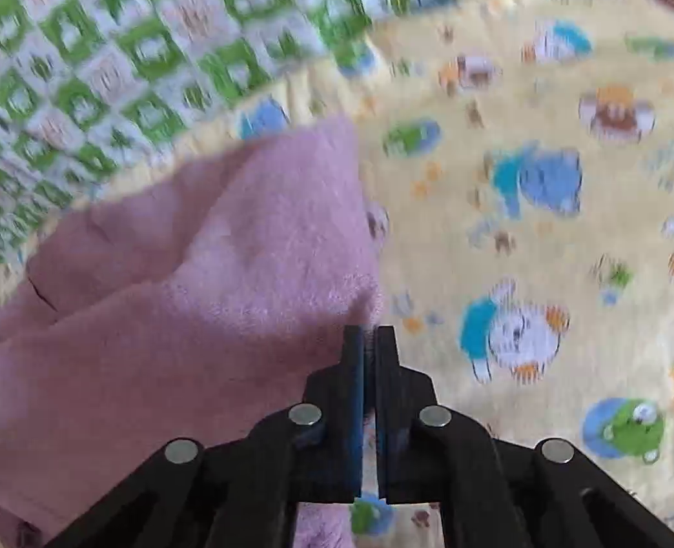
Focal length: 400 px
The spot at pixel (274,40) has a depth from the camera of 21.4 cm.
Of the pair the spot at pixel (496,460) and the spot at pixel (600,162), the one farther out is the spot at pixel (600,162).
The camera depth at the spot at pixel (253,81) is 24.3 cm.
